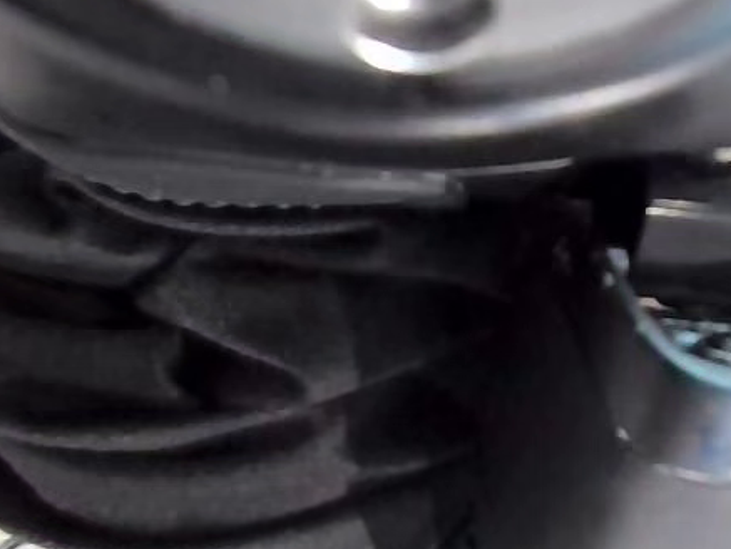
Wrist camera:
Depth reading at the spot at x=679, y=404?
1.6 in

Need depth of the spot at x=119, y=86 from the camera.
2.2 in

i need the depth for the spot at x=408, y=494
3.4 in

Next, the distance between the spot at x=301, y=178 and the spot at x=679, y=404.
1.9 in

